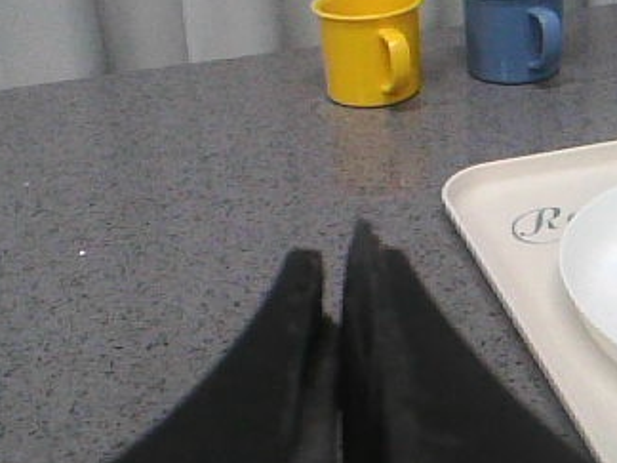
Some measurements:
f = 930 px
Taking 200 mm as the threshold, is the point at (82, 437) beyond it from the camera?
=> yes
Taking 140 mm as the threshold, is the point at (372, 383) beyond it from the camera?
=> no
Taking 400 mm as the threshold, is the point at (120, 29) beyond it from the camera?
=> yes
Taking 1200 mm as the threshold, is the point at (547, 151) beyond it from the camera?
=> no
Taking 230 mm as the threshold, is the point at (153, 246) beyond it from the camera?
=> yes
